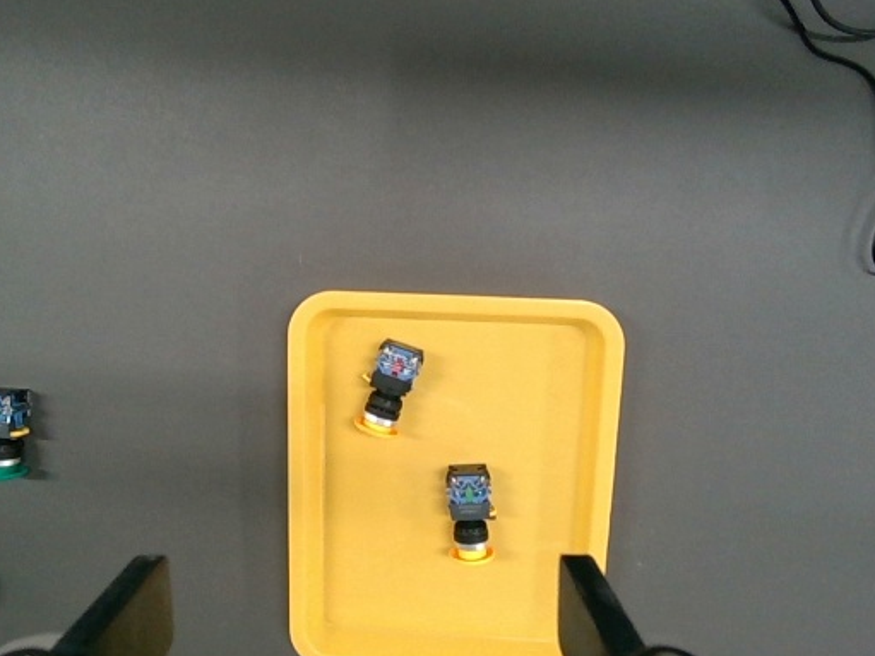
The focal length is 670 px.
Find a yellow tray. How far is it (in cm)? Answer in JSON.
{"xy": [517, 389], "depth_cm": 55.6}
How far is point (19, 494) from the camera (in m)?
0.61
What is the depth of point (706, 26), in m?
0.50
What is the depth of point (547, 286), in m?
0.54
